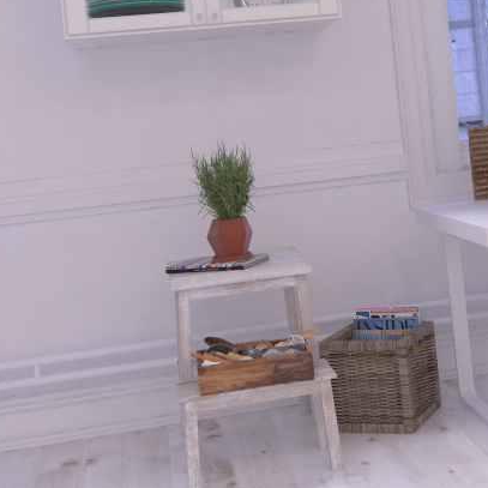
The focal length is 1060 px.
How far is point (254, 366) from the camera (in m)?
2.822
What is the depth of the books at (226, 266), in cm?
309.7
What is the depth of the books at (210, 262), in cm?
309.7
